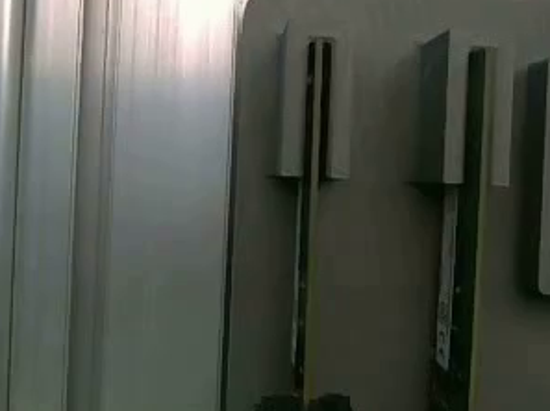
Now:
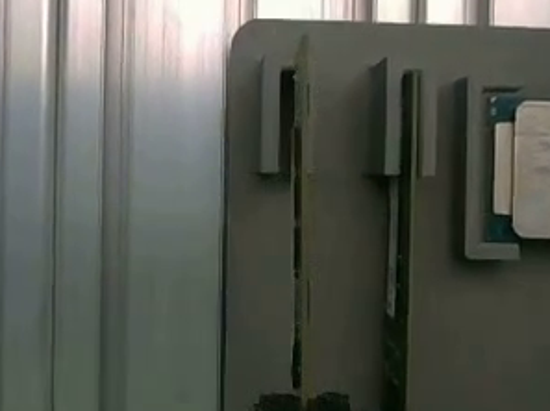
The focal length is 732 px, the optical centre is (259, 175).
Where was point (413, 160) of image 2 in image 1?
[483, 164]
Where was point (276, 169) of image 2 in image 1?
[299, 171]
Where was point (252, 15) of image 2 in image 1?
out of view
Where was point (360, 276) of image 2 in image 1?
[401, 312]
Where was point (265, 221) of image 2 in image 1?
[283, 238]
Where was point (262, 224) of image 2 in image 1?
[278, 243]
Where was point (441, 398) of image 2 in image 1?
out of view
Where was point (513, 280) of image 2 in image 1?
out of view
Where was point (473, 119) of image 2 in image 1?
out of view
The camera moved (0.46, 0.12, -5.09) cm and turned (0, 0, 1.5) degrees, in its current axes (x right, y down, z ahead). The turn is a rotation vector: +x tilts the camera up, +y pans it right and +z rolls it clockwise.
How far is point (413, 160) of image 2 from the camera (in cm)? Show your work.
Same point in image 1: (483, 164)
Lens distortion: small
Without the rotation = (483, 164) rotated by (0, 0, -1.5) degrees = (483, 158)
Parallax in x = 483 - 413 = 70 px
Pixels from centre = 483 - 259 = 224 px
Depth = (focal length * move right - pixels from centre * move ahead) / parallax = (732 * 0.46 - 224 * (-5.09)) / 70 = (336.72 - (-1140.16)) / 70 = 1476.88 / 70 = 21.1 cm
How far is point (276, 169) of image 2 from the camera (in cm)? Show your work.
Same point in image 1: (299, 171)
Lens distortion: small
Without the rotation = (299, 171) rotated by (0, 0, -1.5) degrees = (299, 170)
Parallax in x = 299 - 276 = 23 px
Pixels from centre = 299 - 259 = 40 px
Depth = (focal length * move right - pixels from centre * move ahead) / parallax = (732 * 0.46 - 40 * (-5.09)) / 23 = (336.72 - (-203.6)) / 23 = 540.32 / 23 = 23.5 cm
